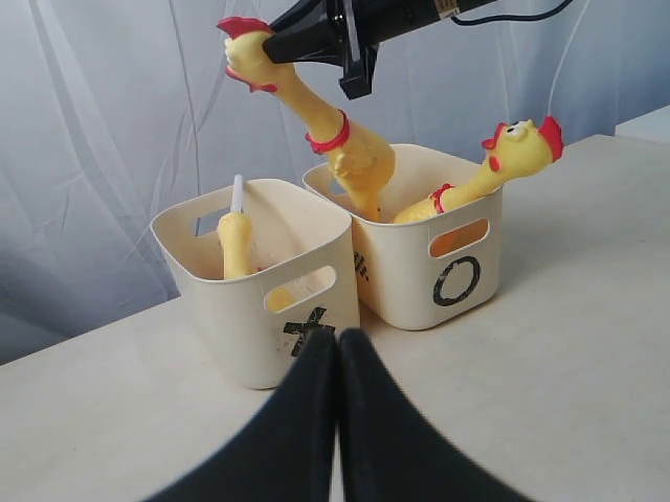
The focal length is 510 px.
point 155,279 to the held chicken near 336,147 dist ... 47.8 cm.
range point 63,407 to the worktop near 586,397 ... 53.3 cm.
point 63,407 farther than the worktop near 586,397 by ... 9.4 cm.
